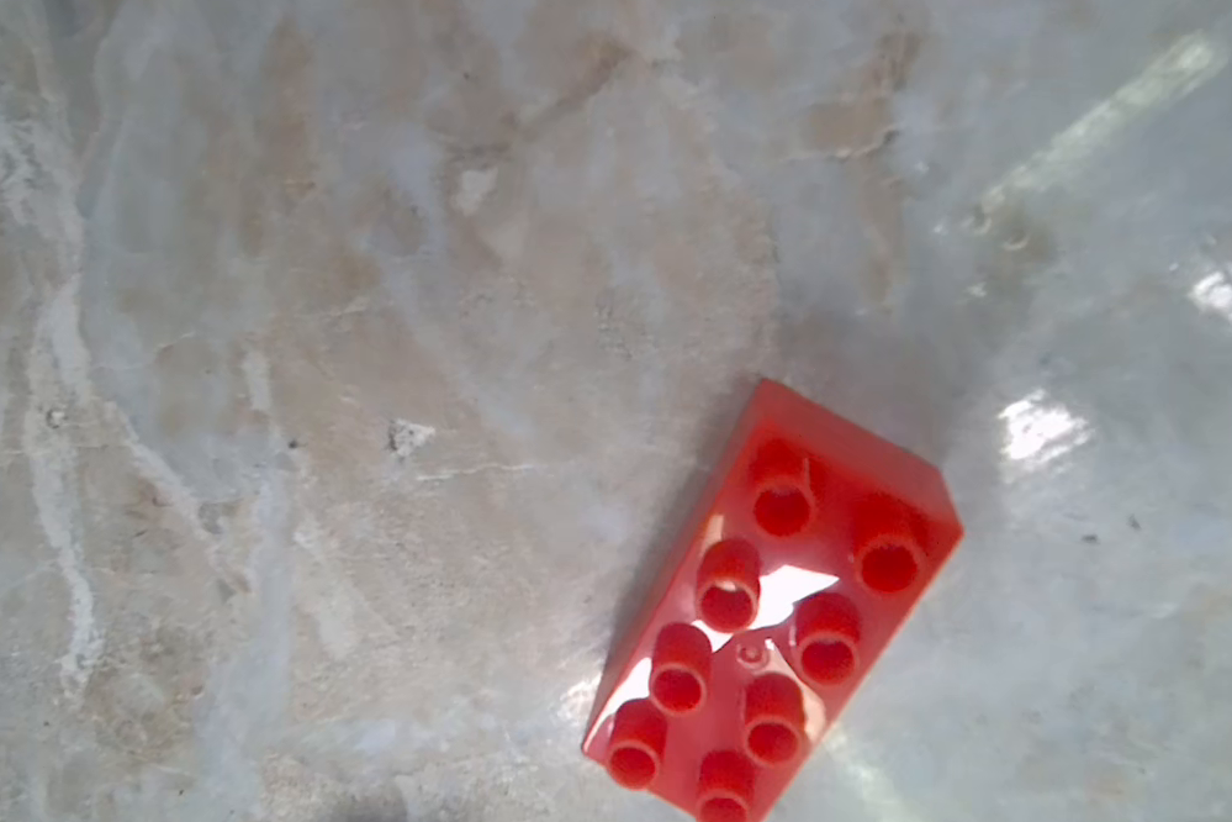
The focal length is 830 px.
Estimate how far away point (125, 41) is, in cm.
13.4
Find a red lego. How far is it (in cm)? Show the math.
Pixel: (824, 533)
Edge pixels: (667, 566), (864, 673)
Size in the image = sqrt((864 - 667)^2 + (673 - 566)^2) = 224 px
Physical size: about 3.1 cm
Distance from the camera = focal length * physical size / size in the image = 830 * 3.1 / 224 = 11.5 cm
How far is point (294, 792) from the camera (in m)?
0.186
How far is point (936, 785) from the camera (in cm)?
14.9
